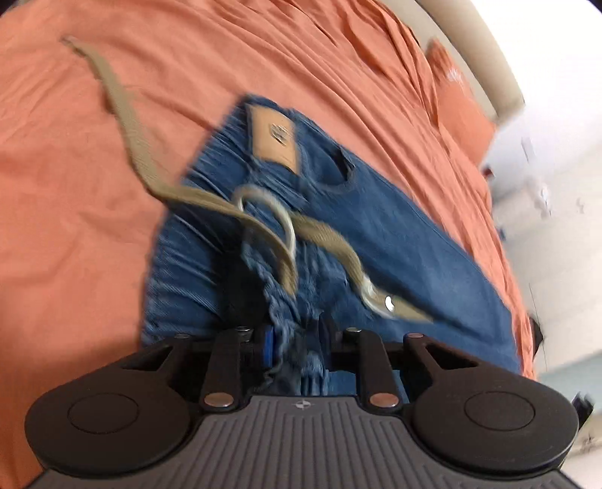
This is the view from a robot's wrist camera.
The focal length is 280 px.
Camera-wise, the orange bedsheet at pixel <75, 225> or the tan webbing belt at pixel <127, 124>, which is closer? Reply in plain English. The orange bedsheet, it seems.
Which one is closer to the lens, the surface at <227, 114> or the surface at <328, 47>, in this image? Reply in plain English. the surface at <227, 114>
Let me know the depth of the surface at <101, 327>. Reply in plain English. Maybe 9.9 cm.
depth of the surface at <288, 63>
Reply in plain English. Around 31.8 cm.
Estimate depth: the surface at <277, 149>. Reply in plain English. I'd say 22.3 cm.
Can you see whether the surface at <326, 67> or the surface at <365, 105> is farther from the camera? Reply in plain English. The surface at <365, 105> is deeper.
